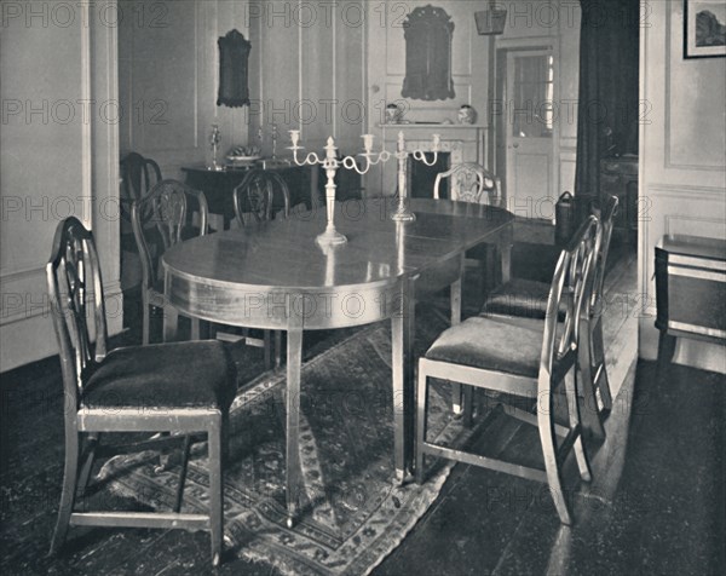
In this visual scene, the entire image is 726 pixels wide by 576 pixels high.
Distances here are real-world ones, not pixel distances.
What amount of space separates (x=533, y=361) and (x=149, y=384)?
1256 mm

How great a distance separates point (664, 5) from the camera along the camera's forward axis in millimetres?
3855

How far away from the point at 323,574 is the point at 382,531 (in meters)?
0.28

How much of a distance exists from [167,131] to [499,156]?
4866 millimetres

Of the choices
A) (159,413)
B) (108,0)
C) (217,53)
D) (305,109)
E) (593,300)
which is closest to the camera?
(159,413)

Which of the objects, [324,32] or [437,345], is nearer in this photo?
[437,345]

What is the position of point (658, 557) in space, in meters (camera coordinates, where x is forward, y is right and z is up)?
(2.18, 0.90, -0.82)

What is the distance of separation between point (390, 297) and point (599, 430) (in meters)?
1.21

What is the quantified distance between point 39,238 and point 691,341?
3667 mm

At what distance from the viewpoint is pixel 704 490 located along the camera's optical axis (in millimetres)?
2586

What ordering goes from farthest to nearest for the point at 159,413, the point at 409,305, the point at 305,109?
the point at 305,109 → the point at 409,305 → the point at 159,413

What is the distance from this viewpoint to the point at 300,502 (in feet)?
8.18

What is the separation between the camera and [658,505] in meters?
2.48

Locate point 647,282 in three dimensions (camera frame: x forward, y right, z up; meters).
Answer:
(4.20, 1.68, 0.03)

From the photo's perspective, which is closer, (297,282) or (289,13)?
(297,282)

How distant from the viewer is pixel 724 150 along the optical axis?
12.7ft

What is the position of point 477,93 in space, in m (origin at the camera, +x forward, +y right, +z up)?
(8.98, 1.44, 2.45)

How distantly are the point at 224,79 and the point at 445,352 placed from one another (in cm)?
489

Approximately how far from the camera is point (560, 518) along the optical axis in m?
2.37

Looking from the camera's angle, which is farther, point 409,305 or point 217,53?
point 217,53

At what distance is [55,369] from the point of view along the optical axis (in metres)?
3.87

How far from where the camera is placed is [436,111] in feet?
30.0

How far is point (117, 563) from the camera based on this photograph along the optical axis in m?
2.14
